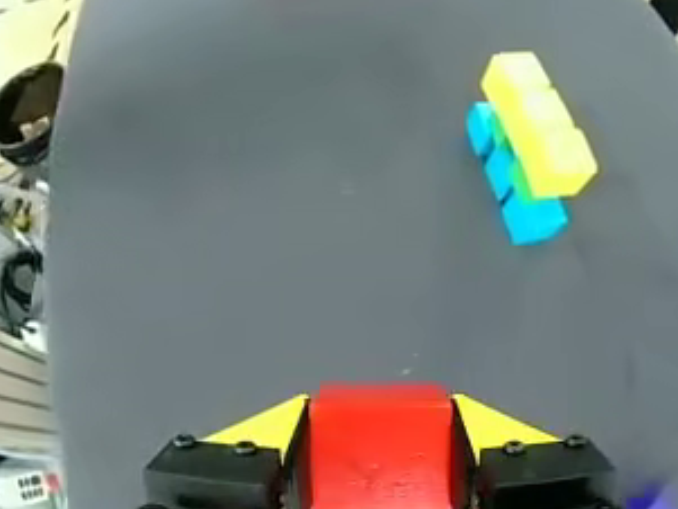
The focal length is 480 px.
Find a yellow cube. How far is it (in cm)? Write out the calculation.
Pixel: (559, 165)
Edge pixels: (546, 133), (570, 194)
Apparent span = sqrt((570 - 546)^2 + (194 - 133)^2) = 66 px
Real span: about 3.8 cm
Distance = focal length * real span / apparent span = 480 * 3.8 / 66 = 27.6 cm
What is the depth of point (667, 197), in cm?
37.9
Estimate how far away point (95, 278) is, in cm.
26.9
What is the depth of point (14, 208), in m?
0.90
